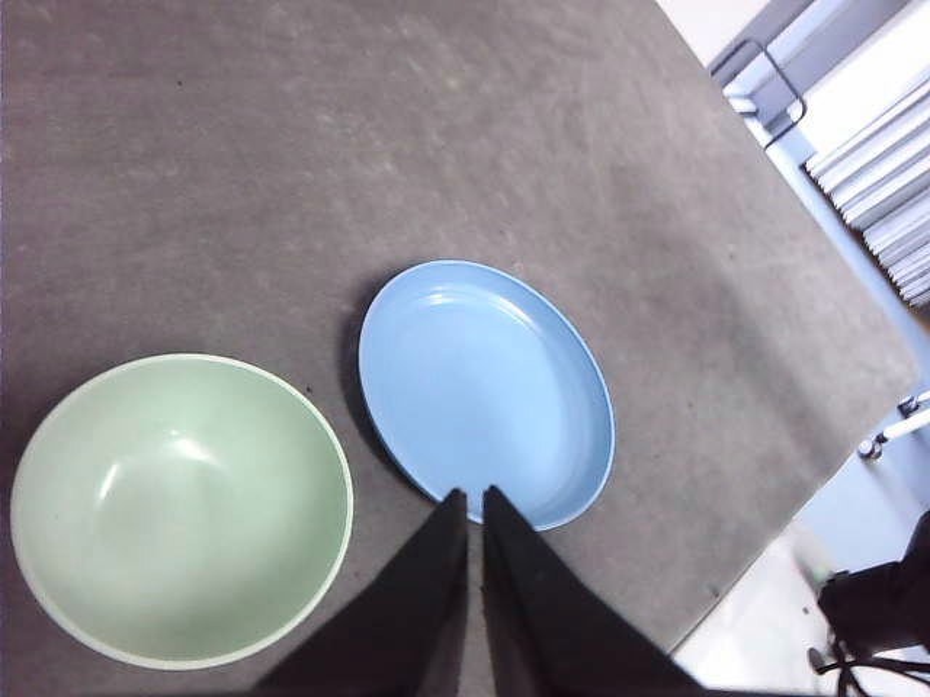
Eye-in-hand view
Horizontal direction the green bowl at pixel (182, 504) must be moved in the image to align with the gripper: right.
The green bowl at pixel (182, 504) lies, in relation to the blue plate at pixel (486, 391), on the left side of it in the image.
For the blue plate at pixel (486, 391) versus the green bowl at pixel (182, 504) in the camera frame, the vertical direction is up.
